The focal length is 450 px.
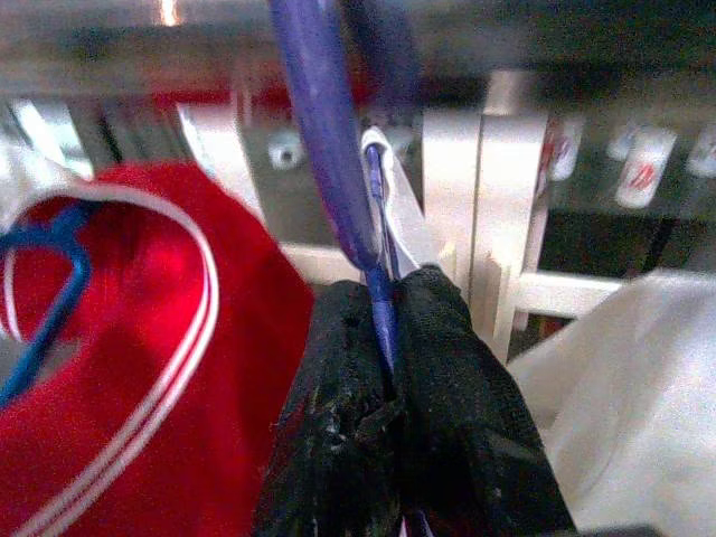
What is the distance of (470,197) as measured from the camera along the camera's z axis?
1.816 feet

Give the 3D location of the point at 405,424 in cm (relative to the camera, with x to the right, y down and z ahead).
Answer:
(0.7, 2.3, 6.3)

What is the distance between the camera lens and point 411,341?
0.07 m

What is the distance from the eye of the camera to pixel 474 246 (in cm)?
60.2

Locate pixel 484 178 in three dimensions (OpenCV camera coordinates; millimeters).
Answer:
(150, -101, 537)

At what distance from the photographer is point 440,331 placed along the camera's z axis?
0.229ft

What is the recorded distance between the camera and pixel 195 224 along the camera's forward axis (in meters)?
0.25

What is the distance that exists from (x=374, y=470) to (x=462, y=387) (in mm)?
16

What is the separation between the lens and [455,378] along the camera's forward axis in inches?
2.41

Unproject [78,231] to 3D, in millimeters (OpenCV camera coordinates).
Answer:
(-157, -18, 253)

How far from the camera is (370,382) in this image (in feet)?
0.22

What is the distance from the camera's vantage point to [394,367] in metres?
0.07

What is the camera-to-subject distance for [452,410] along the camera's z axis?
57mm
